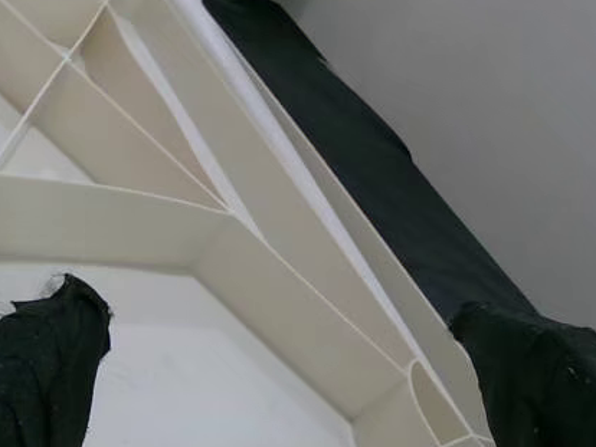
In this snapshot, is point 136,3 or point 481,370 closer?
point 481,370

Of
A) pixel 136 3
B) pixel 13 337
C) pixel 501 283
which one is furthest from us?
pixel 501 283

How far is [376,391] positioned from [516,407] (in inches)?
5.90

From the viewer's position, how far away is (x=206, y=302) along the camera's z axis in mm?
227

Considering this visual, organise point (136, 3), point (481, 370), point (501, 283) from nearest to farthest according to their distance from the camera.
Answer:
point (481, 370), point (136, 3), point (501, 283)

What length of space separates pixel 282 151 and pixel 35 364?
0.706 ft

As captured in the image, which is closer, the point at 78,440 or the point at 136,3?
the point at 78,440

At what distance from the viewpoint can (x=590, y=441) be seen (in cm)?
7.3

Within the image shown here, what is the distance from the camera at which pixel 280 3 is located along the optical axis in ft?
2.75

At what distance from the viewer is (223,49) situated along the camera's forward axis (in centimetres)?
31.3

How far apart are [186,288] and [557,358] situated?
0.531 feet

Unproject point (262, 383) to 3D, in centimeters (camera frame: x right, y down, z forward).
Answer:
(-1.3, 5.9, 21.5)

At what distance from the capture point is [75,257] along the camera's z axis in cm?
18.4

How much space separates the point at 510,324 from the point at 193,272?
0.16 metres

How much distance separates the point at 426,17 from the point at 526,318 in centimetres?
76.2

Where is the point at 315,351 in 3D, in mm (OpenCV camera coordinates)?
(7, 51, 232)

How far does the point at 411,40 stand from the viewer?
31.00 inches

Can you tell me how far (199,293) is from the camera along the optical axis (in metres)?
0.23

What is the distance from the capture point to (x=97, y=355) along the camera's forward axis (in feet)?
0.31

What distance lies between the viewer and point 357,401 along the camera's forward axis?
23.4cm

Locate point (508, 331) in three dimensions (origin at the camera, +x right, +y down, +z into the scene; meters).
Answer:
(0.032, 0.017, 0.091)

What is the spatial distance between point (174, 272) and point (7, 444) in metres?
0.16
